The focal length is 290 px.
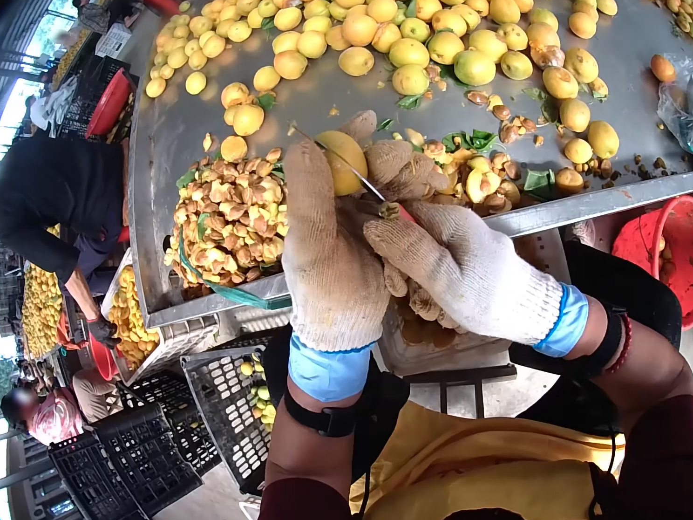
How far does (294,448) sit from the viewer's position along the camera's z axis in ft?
0.731

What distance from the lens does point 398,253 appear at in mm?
165

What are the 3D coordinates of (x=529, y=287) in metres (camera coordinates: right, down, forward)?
(0.115, 0.016, 0.154)

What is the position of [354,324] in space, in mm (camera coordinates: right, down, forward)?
(5, 43, 188)

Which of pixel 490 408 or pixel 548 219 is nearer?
pixel 548 219

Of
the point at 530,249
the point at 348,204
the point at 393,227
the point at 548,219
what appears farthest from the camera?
the point at 530,249

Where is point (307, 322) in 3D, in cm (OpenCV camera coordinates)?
(-2.6, 4.1, 18.5)

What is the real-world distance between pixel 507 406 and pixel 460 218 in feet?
2.548

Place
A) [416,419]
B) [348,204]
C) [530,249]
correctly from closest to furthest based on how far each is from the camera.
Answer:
1. [348,204]
2. [416,419]
3. [530,249]

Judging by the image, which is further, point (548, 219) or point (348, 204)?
point (548, 219)

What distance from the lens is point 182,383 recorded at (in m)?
1.098

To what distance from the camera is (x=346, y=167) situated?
16.0 centimetres

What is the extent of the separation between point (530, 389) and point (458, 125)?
73.3cm

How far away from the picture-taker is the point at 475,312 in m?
0.158

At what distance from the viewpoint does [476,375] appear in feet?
2.111

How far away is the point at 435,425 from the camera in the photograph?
353 millimetres

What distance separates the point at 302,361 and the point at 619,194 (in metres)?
0.366

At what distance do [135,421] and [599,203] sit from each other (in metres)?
1.218

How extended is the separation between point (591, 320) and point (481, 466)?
23.5 centimetres

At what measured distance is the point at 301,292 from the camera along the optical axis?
17.6cm

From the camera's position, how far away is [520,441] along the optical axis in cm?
24.7

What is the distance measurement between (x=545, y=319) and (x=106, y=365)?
5.645 feet

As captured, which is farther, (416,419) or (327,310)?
(416,419)
